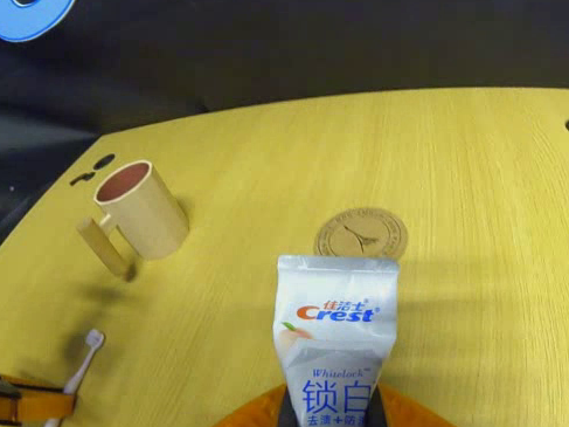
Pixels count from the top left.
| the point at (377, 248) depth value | 34.6 centimeters |
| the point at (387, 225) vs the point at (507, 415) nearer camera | The point at (507, 415) |
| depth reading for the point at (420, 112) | 53.0 centimeters |
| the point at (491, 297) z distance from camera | 26.4 centimeters |
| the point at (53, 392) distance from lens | 27.5 centimeters |
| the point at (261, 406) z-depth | 12.4 centimeters |
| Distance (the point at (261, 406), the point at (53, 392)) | 28.8 centimeters |
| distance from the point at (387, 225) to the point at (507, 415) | 23.5 centimeters |
